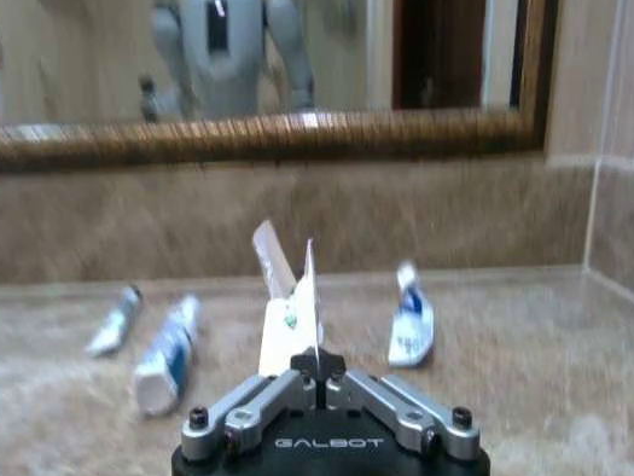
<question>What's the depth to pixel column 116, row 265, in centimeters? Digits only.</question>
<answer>57.0</answer>
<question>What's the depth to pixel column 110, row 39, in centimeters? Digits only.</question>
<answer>48.2</answer>
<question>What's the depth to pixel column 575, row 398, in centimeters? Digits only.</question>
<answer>36.0</answer>
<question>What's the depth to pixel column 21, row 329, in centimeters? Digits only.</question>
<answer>47.2</answer>
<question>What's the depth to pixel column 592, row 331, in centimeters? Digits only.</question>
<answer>45.8</answer>
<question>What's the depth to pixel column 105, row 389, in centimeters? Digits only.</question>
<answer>37.0</answer>
